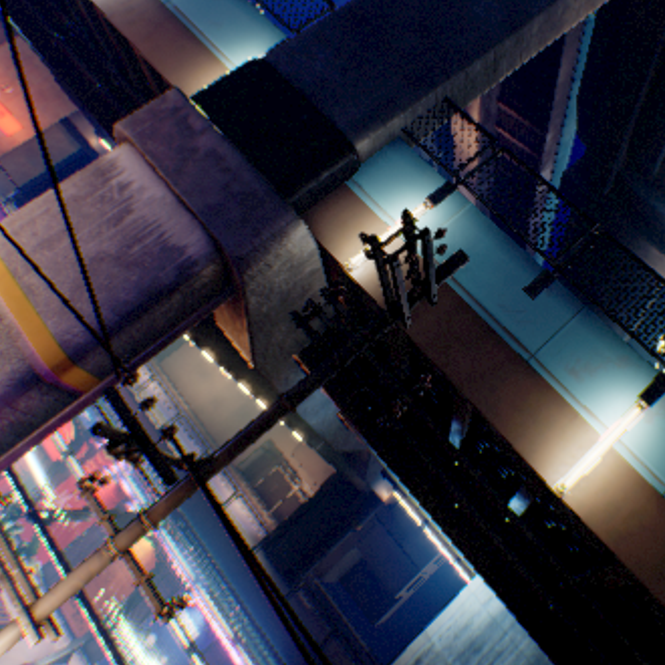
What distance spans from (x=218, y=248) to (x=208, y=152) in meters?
1.92

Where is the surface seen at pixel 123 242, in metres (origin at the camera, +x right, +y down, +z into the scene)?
(-3.40, -1.59, 11.51)

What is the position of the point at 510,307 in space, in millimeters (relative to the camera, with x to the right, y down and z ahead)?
(3035, -444, 10564)

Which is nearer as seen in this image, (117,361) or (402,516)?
(117,361)

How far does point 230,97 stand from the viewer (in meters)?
12.2

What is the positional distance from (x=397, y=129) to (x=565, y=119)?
22.4 m

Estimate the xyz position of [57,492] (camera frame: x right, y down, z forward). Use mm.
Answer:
(-12162, 7018, 33322)

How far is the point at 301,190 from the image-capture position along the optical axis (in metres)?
11.5

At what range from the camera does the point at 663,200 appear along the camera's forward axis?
25.4 meters

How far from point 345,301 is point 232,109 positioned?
14.1ft

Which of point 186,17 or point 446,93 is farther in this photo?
point 186,17

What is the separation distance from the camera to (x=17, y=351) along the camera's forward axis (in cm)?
1120

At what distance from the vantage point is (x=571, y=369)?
10.0 metres

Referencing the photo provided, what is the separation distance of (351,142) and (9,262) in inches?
239

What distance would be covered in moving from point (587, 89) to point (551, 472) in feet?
66.9

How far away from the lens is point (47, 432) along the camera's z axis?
11558 millimetres

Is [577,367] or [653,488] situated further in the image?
[577,367]

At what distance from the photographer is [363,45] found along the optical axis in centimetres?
1227

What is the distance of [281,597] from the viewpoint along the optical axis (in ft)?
15.5

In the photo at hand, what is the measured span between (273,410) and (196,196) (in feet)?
17.5

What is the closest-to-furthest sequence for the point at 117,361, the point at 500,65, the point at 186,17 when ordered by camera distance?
the point at 117,361, the point at 500,65, the point at 186,17

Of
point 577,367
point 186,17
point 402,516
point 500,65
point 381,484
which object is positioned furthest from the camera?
point 402,516

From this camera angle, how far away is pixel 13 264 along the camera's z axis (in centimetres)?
1173
